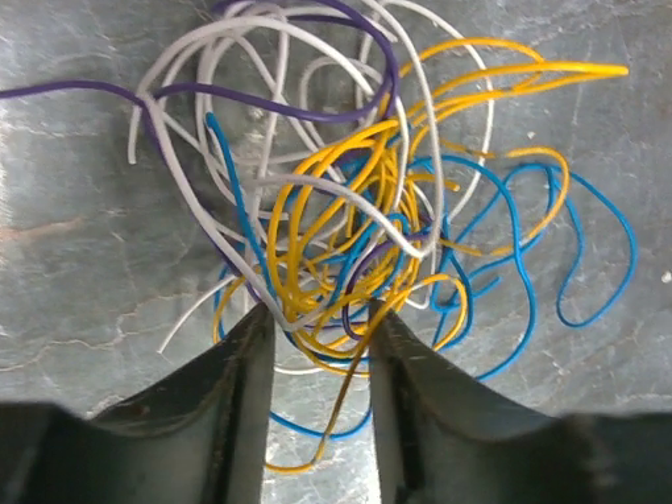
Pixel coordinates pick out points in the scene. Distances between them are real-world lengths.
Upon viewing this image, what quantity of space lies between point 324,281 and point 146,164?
0.068 meters

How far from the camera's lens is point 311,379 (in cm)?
20.4

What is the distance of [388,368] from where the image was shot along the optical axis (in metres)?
0.102

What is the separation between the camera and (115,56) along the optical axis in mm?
139

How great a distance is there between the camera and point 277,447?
0.685 ft

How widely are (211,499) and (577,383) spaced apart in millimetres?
256

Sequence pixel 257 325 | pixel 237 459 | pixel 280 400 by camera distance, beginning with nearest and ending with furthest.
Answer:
pixel 237 459 < pixel 257 325 < pixel 280 400

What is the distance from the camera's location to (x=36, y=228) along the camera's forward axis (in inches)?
5.73

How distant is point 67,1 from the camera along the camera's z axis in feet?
0.428

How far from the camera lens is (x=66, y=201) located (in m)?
0.146

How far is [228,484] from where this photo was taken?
0.265ft

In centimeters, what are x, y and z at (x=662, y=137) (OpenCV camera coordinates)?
(15.0, -5.3, 23.8)

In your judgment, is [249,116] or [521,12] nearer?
[249,116]

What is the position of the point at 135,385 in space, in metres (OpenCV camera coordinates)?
(-0.068, 0.046, 0.174)

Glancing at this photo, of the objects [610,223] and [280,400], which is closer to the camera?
[280,400]

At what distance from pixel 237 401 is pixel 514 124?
0.529 ft

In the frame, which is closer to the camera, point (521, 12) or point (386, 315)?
point (386, 315)

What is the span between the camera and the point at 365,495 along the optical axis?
0.784 feet

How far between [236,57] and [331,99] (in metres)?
0.033

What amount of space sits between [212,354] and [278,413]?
0.353 ft

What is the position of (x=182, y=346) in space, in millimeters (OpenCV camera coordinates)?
(-53, 32, 176)

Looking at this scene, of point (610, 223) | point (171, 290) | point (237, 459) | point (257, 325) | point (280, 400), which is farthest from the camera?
point (610, 223)
